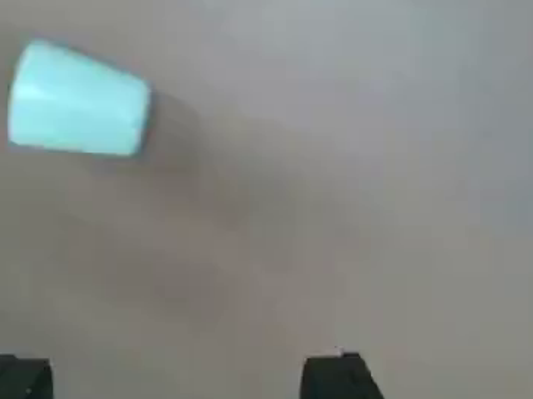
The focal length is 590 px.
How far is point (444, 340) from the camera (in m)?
0.471
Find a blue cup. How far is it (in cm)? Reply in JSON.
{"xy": [73, 102], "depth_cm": 39.1}
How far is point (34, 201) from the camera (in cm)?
46.9
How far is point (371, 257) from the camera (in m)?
0.460
